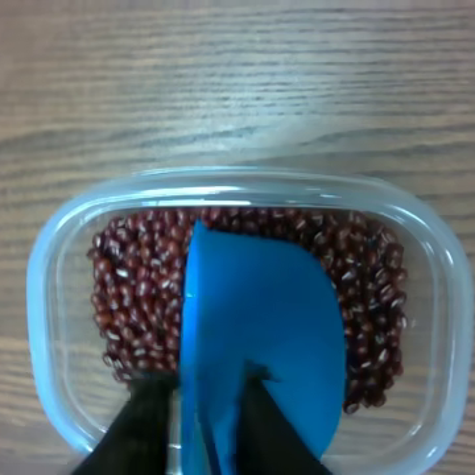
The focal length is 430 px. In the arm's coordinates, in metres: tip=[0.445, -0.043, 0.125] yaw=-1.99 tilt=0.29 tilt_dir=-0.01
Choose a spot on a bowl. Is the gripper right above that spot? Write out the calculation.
Bowl: pixel (395, 437)
Where the gripper would land: (242, 262)
Offset right in the image ≈ 0.084 m
Offset up in the image ≈ -0.093 m
Image right, in the arm's axes = (cos(yaw), sin(yaw)) = (cos(-1.99), sin(-1.99)) = (-0.407, -0.913)
Image up, in the arm's axes = (-sin(yaw), cos(yaw)) = (0.913, -0.407)
Move = offset right · image right + offset up · image up = 0.084 · (-0.407, -0.913) + (-0.093) · (0.913, -0.407) = (-0.119, -0.039) m
New position = tip + move = (0.445, -0.043) + (-0.119, -0.039) = (0.326, -0.082) m
Distance to move = √((-0.119)² + (-0.039)²) = 0.125 m
Lined up (within 0.02 m)? 0.125 ≥ 0.02, so no
